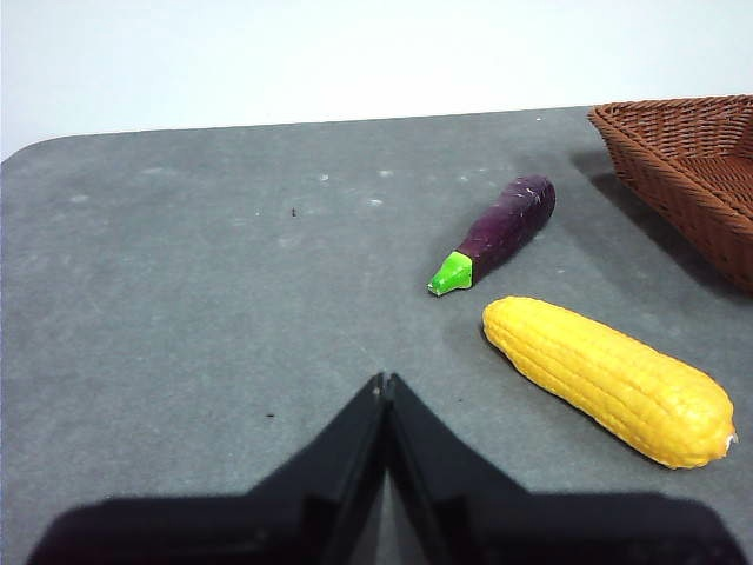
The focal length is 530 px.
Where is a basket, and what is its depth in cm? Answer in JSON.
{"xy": [694, 158], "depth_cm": 54.3}
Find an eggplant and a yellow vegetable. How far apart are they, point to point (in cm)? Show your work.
Eggplant: pixel (521, 211), depth ~ 40.0 cm
Yellow vegetable: pixel (657, 403), depth ~ 23.2 cm
Difference across the image ~ 10.7 cm
Depth difference = 40.0 - 23.2 = 16.8 cm
Straight-line distance = sqrt(difference across the image**2 + depth difference**2) = sqrt(10.7**2 + 16.8**2) = 19.9 cm
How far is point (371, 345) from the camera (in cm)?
32.5
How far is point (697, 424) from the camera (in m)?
0.224
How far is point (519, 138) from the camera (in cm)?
63.8
